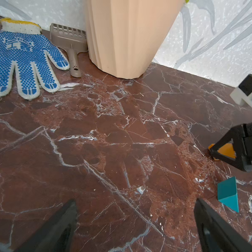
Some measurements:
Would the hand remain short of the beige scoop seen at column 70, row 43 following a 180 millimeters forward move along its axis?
yes
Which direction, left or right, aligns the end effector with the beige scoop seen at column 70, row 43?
left
